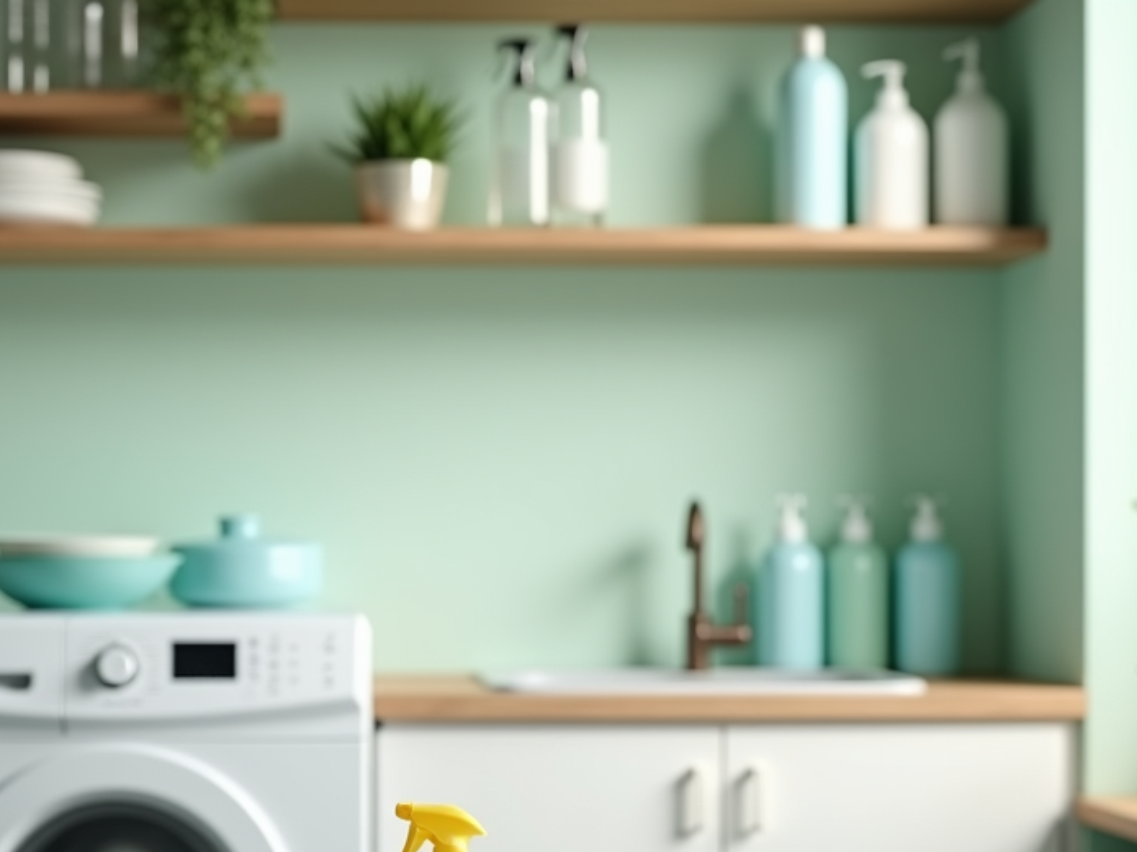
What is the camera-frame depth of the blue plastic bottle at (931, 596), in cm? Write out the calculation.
Edge pixels: (927, 495), (926, 676)
Real span parallel to the image plane ≈ 31.8 cm
Apparent span = √((927 - 926)² + (676 - 495)²) = 181 px
Focal length ≈ 2000 px
Depth = focal length · real span / apparent span = 2000 · 31.8 / 181 = 351.4 cm
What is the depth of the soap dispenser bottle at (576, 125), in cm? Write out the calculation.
Edge pixels: (580, 24), (578, 224)
Real span parallel to the image plane ≈ 33.5 cm
Apparent span = √((580 - 578)² + (224 - 24)²) = 200 px
Depth = focal length · real span / apparent span = 2000 · 33.5 / 200 = 335.0 cm
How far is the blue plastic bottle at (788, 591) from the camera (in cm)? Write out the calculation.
Edge pixels: (789, 493), (788, 668)
Real span parallel to the image plane ≈ 30.7 cm
Apparent span = √((789 - 788)² + (668 - 493)²) = 175 px
Depth = focal length · real span / apparent span = 2000 · 30.7 / 175 = 350.9 cm
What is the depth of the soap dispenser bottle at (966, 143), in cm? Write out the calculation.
Edge pixels: (968, 37), (972, 225)
Real span parallel to the image plane ≈ 32.2 cm
Apparent span = √((972 - 968)² + (225 - 37)²) = 188 px
Depth = focal length · real span / apparent span = 2000 · 32.2 / 188 = 342.6 cm
